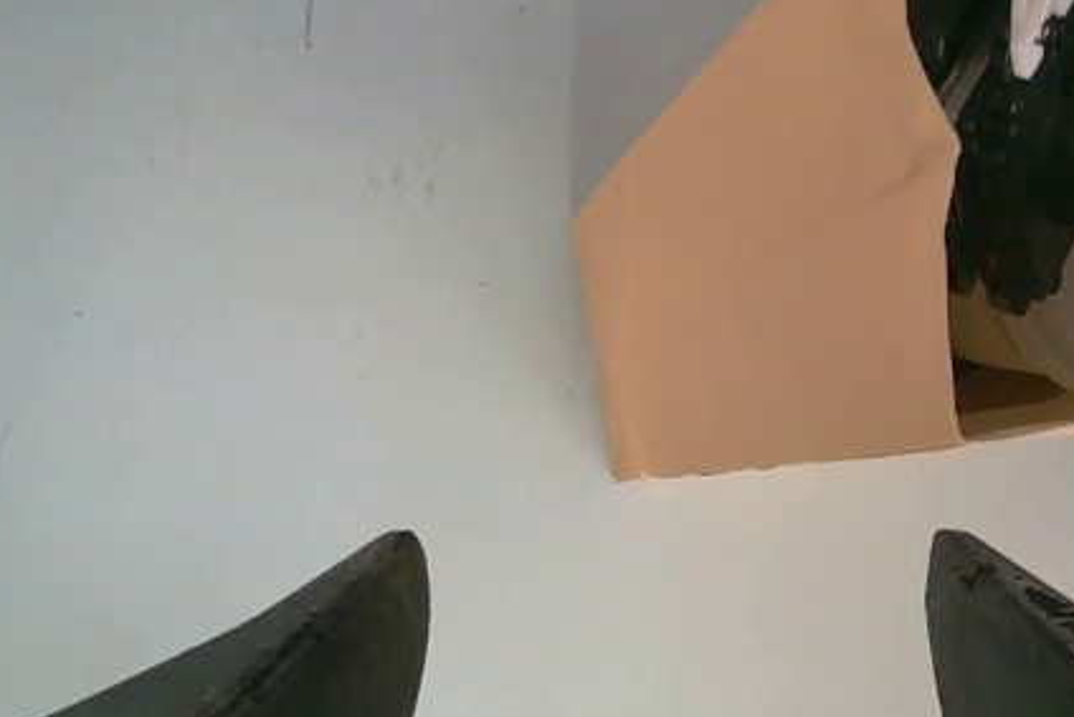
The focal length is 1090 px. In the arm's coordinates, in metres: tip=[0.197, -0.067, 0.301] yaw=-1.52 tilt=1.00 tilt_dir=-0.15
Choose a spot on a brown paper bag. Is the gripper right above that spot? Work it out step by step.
Brown paper bag: at (758, 224)
Going straight down, the gripper lands at: (460, 537)
Error right in the picture ~ 0.055 m
Error up in the picture ~ 0.080 m
Picture right, in the arm's axes = (cos(yaw), sin(yaw)) = (cos(-1.52), sin(-1.52)) = (0.051, -0.999)
Picture up, in the arm's axes = (-sin(yaw), cos(yaw)) = (0.999, 0.051)
Move = error right * picture right + error up * picture up = 0.055 * (0.051, -0.999) + 0.080 * (0.999, 0.051) = (0.083, -0.051) m
Goal = tip + move = (0.197, -0.067) + (0.083, -0.051) = (0.280, -0.118) m
Length of the move = sqrt(0.083**2 + (-0.051)**2) = 0.097 m
Lined up (within 0.02 m)? 0.097 >= 0.02, so no
